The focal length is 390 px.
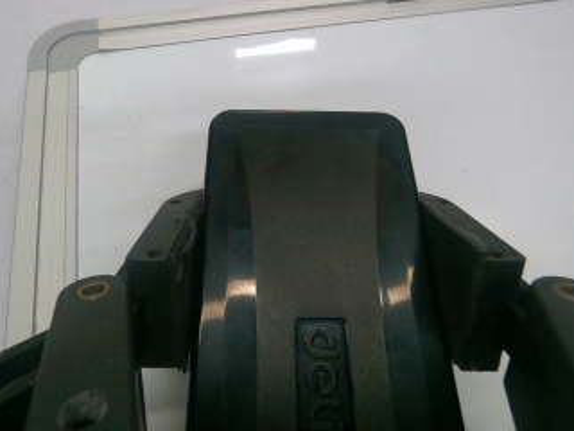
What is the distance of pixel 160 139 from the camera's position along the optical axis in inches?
5.10

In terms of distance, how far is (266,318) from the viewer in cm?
7.1

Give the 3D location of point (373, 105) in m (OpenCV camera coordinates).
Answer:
(0.032, -0.041, 0.145)

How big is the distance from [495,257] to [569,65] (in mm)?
138

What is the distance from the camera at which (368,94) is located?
0.482ft

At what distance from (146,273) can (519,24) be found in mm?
183

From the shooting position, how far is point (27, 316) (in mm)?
103

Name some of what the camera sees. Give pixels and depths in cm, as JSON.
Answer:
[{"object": "whiteboard", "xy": [512, 108], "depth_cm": 15.0}, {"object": "black board eraser", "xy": [311, 270], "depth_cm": 7.6}]

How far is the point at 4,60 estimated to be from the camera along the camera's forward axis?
15.1 cm

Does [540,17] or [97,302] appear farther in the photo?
[540,17]

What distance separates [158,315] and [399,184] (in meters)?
0.058

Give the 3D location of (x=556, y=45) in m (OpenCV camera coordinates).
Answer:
(0.110, -0.069, 0.165)

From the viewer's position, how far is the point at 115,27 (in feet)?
0.477

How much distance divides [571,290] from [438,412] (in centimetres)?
3.0

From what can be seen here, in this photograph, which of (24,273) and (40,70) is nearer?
(24,273)

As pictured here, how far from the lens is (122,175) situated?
122 mm

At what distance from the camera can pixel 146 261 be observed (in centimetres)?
6.4

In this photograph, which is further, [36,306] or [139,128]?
[139,128]
